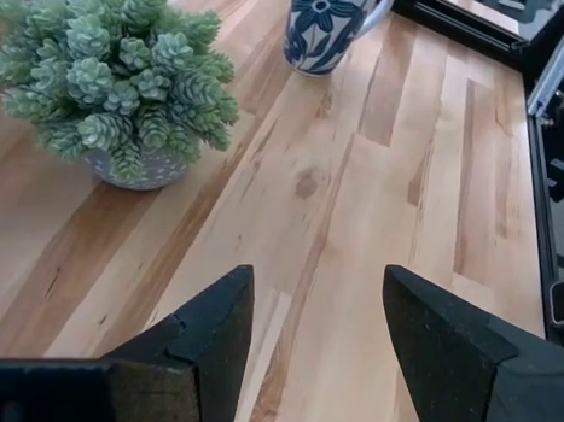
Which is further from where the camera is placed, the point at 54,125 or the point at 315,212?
the point at 315,212

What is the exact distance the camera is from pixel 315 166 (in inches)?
15.06

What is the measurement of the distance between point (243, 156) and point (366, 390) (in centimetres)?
22.2

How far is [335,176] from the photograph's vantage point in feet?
1.252

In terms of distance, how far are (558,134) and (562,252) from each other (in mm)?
1407

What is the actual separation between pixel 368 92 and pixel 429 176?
133 millimetres

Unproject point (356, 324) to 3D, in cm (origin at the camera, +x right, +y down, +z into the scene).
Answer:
(5.8, 8.8, 30.1)

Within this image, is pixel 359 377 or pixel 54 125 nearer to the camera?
pixel 54 125

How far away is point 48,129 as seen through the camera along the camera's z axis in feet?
0.797

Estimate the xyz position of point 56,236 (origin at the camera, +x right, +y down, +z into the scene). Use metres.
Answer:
(-0.159, 0.018, 0.277)

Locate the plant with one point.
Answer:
(111, 80)

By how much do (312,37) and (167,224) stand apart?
0.253 m

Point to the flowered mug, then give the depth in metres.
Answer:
[323,33], 0.407 metres

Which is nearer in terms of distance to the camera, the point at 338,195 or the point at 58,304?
the point at 58,304

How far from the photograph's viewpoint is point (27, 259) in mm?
264

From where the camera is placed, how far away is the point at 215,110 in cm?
25.4

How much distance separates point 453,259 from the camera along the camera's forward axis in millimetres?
364

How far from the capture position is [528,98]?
0.579m

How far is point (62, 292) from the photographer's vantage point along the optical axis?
10.16 inches
